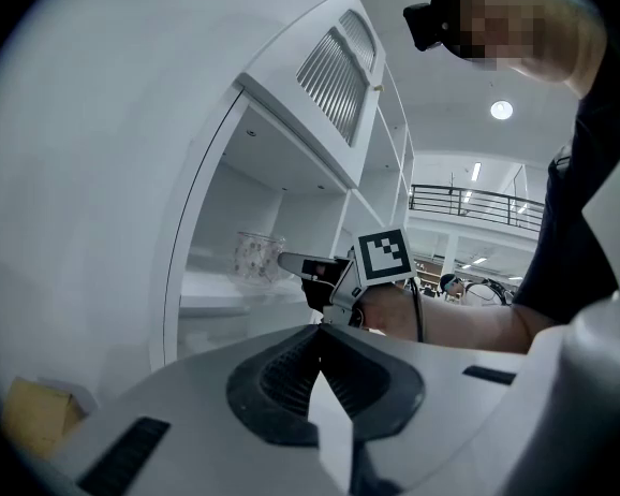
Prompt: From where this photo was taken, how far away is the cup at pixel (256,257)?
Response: Roughly 0.247 metres.

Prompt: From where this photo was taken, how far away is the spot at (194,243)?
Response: Roughly 0.332 metres.

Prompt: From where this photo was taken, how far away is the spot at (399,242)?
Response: Roughly 0.172 metres.

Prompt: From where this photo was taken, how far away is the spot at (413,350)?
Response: Roughly 0.064 metres.

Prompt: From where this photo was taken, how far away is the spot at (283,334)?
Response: Roughly 0.093 metres.

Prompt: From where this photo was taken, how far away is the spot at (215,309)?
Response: Roughly 0.403 metres.

